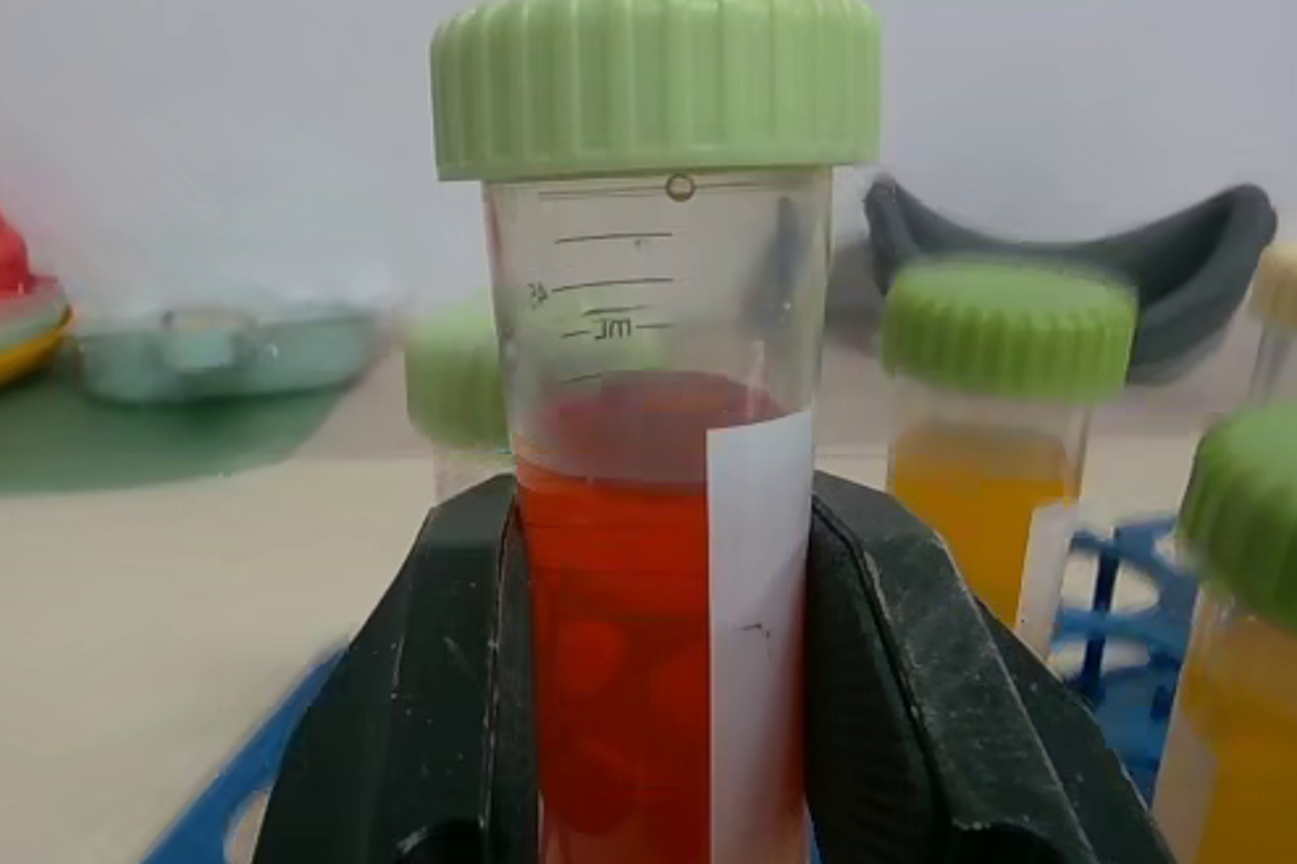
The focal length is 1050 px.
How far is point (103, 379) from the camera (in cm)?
48.3
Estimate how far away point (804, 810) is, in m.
0.09
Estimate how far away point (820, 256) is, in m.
0.08
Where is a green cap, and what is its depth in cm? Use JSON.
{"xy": [649, 72], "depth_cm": 7.0}
